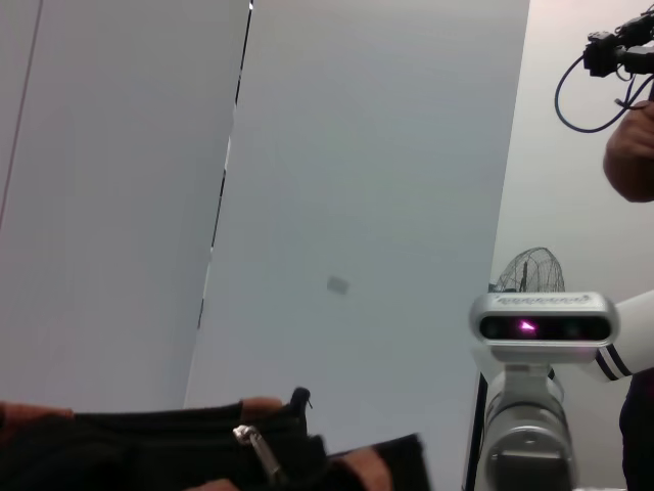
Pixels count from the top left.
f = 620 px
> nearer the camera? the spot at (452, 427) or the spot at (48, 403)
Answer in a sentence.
Between the spot at (452, 427) and the spot at (48, 403), the one more in the foreground is the spot at (48, 403).
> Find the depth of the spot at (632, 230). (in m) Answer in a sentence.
Judging by eye, the spot at (632, 230) is 2.256 m from the camera.
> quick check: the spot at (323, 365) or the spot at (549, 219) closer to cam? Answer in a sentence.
Weighing the spot at (323, 365) against the spot at (549, 219) for camera distance, the nearer is the spot at (323, 365).
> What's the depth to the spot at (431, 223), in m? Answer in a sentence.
The spot at (431, 223) appears at a camera distance of 0.841 m.
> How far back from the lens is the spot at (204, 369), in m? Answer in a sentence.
The estimated depth of the spot at (204, 369) from the camera is 0.907 m.
